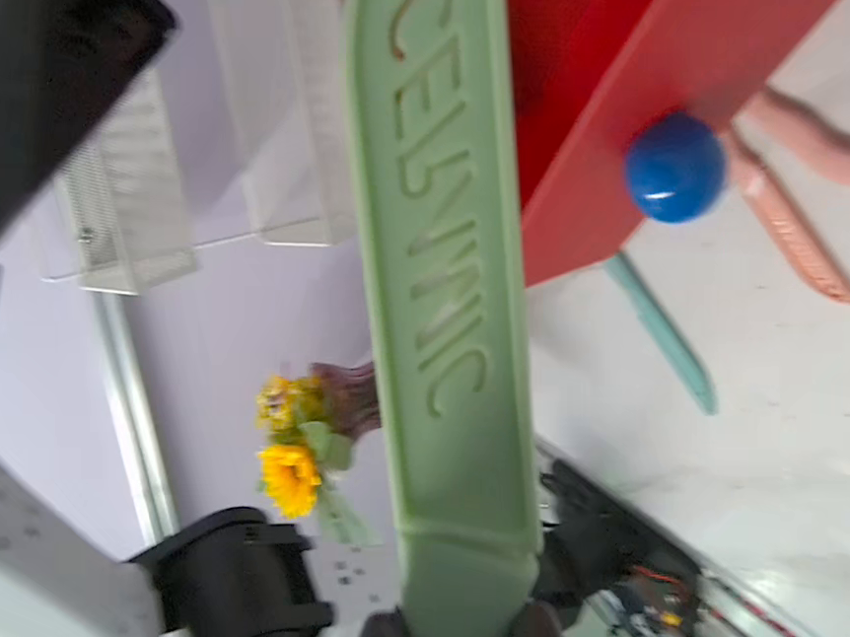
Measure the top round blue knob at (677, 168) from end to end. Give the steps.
True size ≈ 2.9 cm
Edge pixels: (633, 198), (719, 141)
Size in pixels = √((719 - 633)² + (198 - 141)²) = 103 px
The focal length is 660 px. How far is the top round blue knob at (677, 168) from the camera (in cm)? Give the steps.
Depth = focal length · true size / size in pixels = 660 · 2.9 / 103 = 18.6 cm
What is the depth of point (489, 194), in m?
0.093
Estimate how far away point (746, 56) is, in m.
0.190
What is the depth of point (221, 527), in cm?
41.4
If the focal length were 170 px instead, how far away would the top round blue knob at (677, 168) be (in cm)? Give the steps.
Depth = focal length · true size / size in pixels = 170 · 2.9 / 103 = 4.8 cm
